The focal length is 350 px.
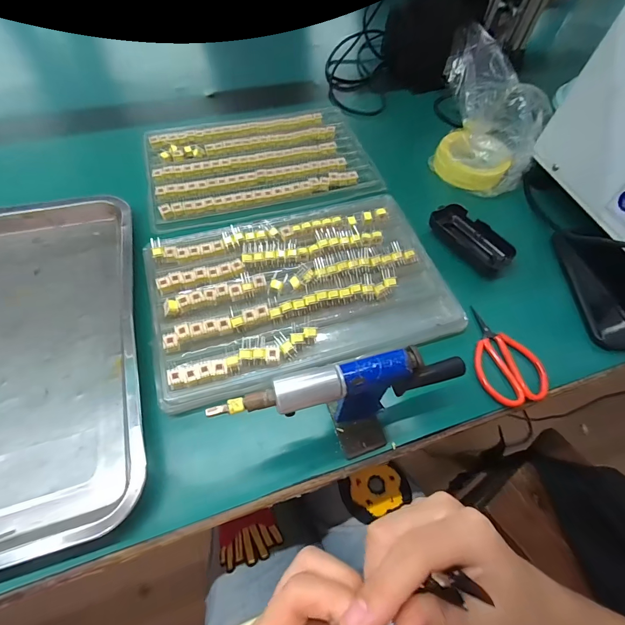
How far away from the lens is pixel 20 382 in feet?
1.134

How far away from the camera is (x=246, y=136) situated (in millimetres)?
538

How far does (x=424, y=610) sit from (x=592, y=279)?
47.4 cm

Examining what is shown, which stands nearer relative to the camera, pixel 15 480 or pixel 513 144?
pixel 15 480

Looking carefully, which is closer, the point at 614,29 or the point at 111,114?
the point at 614,29

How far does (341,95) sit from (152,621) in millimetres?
1281

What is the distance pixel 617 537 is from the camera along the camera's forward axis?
48.3cm

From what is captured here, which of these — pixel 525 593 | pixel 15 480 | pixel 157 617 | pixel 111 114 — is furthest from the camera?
pixel 157 617

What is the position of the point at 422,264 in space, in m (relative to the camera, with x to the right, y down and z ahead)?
(0.133, -0.058, 0.421)

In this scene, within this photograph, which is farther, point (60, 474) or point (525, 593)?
point (60, 474)

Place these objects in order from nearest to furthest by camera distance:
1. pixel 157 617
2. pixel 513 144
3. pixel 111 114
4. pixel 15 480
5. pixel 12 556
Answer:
1. pixel 12 556
2. pixel 15 480
3. pixel 513 144
4. pixel 111 114
5. pixel 157 617

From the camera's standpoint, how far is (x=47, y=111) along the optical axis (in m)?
0.598

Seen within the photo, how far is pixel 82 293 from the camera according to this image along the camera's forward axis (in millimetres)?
395

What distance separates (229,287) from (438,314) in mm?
233

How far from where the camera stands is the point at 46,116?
587mm

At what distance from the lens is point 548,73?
0.878m

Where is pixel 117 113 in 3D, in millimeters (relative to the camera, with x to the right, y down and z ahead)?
(-376, -382, 672)

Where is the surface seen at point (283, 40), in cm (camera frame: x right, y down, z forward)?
(-8.0, -75.8, 97.3)

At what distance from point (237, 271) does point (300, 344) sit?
0.114m

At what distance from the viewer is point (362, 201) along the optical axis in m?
0.469

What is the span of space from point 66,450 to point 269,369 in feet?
0.622

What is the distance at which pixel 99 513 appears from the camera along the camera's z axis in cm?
27.9

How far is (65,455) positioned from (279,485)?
190 mm
